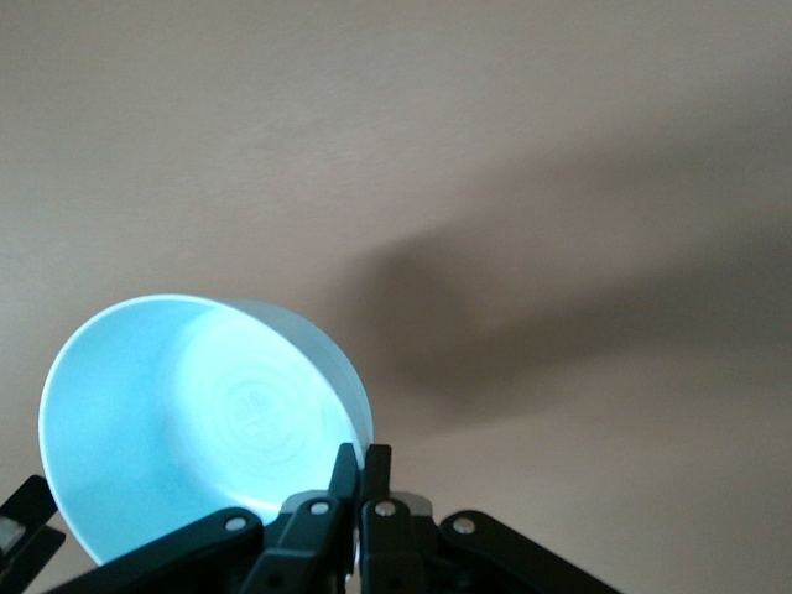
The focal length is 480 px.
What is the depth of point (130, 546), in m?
0.169
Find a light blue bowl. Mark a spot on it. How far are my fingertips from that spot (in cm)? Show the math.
Where the fingertips would meet: at (367, 473), depth ≈ 16.4 cm
Light blue bowl: at (191, 407), depth ≈ 19.4 cm
Ahead = object depth − fingertip depth = 19.4 − 16.4 = 3.0 cm
Right of the fingertips ≈ -7.4 cm
Down from the fingertips ≈ -1.5 cm
Total distance = √(ahead² + right² + down²) = √(3.0² + (-7.4)² + (-1.5)²) = 8.1 cm
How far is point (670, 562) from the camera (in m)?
0.301
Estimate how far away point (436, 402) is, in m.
0.302
